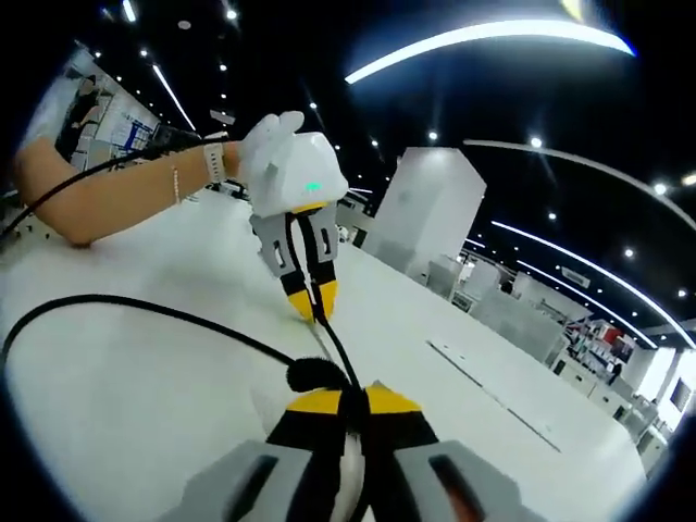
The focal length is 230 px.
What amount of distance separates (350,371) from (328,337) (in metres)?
0.067

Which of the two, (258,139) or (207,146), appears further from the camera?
(207,146)

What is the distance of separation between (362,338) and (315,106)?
423.5 centimetres

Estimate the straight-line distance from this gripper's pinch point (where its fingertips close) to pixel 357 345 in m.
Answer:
0.120

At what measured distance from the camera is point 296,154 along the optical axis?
126 mm

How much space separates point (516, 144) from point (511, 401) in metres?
2.835

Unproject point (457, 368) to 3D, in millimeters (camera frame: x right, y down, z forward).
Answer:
(155, 132, 290)

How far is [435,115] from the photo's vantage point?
2318 millimetres

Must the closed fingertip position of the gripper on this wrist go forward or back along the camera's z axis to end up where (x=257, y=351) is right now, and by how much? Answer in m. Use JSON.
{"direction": "forward", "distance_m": 0.033}

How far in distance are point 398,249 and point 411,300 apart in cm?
238.7

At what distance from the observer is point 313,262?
225 mm

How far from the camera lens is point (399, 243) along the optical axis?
294.4 cm

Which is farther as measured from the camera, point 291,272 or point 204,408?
point 291,272

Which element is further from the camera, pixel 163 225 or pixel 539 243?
pixel 539 243

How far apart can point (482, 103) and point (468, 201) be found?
5.002 ft

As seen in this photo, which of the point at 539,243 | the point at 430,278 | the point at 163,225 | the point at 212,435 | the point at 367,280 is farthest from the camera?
the point at 539,243

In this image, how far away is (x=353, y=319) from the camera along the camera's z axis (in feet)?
1.029

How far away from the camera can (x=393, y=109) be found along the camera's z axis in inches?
101.39

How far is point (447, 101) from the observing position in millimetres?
1945

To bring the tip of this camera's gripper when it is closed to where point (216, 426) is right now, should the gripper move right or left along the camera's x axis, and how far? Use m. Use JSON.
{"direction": "left", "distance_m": 0.080}

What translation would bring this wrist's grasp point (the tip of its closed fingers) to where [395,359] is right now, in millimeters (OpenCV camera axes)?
(39, 38, 119)

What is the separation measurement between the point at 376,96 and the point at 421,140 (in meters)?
1.049

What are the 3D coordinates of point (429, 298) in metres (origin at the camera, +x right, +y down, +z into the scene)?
(0.287, 0.078, 0.808)

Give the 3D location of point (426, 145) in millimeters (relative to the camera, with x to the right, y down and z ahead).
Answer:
(1191, -2083, 3031)

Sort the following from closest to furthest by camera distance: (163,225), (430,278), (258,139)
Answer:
(258,139) < (163,225) < (430,278)

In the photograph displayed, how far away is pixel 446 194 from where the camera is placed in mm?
2654

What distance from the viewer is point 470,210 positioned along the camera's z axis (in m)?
3.017
